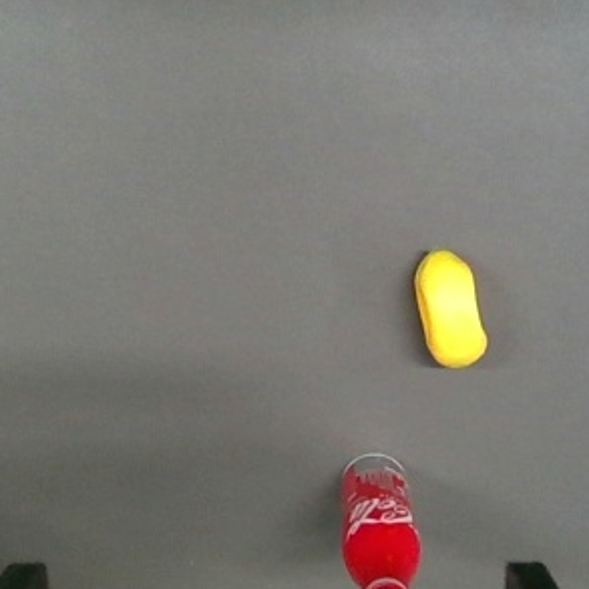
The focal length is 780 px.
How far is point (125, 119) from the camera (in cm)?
57.0
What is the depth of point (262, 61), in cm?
56.2
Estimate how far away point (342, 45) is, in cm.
55.9
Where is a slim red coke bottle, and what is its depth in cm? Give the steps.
Pixel: (380, 537)
Edge pixels: (342, 546), (419, 546)
Size in the image = 419 - 342 = 77 px
Physical size ~ 5.0 cm
Depth = focal length * physical size / size in the image = 780 * 5.0 / 77 = 50.6 cm
